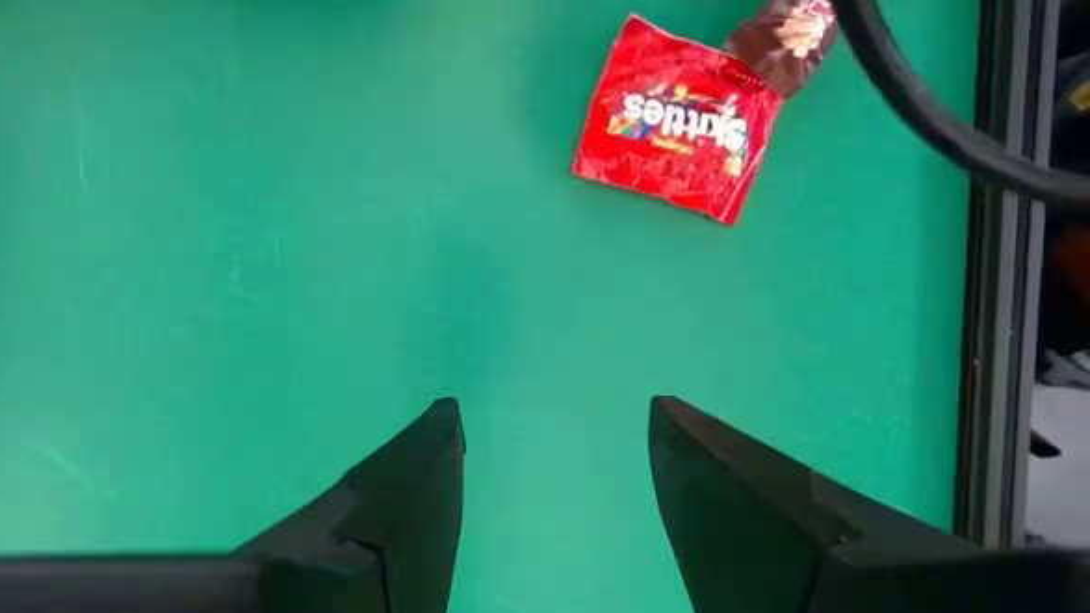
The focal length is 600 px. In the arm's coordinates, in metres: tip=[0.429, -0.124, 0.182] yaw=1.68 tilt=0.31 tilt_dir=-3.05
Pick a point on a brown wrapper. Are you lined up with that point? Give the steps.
Brown wrapper: pixel (780, 38)
Where the gripper would land: (513, 350)
Error right in the image ~ 0.117 m
Error up in the image ~ 0.139 m
Image right, in the arm's axes = (cos(yaw), sin(yaw)) = (cos(1.68), sin(1.68)) = (-0.109, 0.994)
Image up, in the arm's axes = (-sin(yaw), cos(yaw)) = (-0.994, -0.109)
Move = error right * image right + error up * image up = 0.117 * (-0.109, 0.994) + 0.139 * (-0.994, -0.109) = (-0.151, 0.101) m
Target = tip + move = (0.429, -0.124) + (-0.151, 0.101) = (0.278, -0.023) m
Length of the move = sqrt((-0.151)**2 + 0.101**2) = 0.182 m
Lined up (within 0.02 m)? 0.182 >= 0.02, so no
